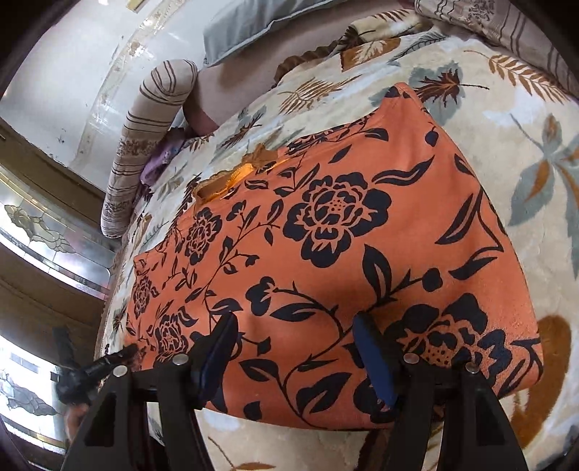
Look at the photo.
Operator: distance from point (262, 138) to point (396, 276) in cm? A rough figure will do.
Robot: 31 centimeters.
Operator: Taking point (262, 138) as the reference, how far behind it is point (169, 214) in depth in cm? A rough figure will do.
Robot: 13 centimeters.
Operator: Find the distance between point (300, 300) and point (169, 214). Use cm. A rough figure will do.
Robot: 46 centimeters.
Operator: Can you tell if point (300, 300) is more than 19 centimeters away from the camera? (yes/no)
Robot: No.
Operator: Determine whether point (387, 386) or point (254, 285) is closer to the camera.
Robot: Point (387, 386).
